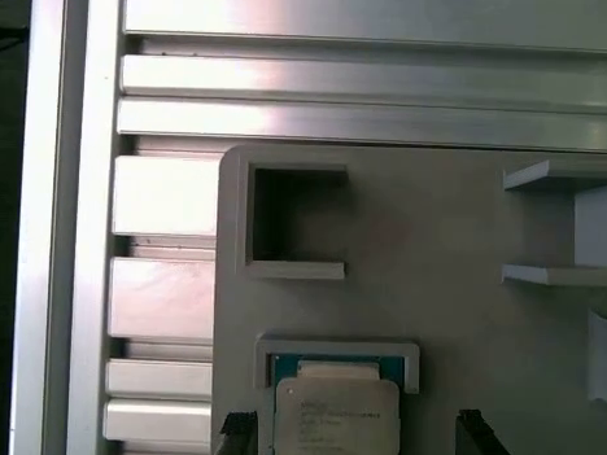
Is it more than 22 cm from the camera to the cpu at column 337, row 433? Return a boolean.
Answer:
False
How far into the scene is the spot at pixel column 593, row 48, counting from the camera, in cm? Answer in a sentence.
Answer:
In camera coordinates, the spot at pixel column 593, row 48 has a depth of 19.7 cm.
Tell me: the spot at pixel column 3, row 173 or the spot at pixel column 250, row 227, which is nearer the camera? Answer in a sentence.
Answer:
For the spot at pixel column 3, row 173 versus the spot at pixel column 250, row 227, closer to the camera is the spot at pixel column 250, row 227.
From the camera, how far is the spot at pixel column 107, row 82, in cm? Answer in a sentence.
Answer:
The camera depth at the spot at pixel column 107, row 82 is 20.6 cm.
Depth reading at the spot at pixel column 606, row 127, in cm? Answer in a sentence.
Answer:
The camera's distance to the spot at pixel column 606, row 127 comes out to 19.6 cm.
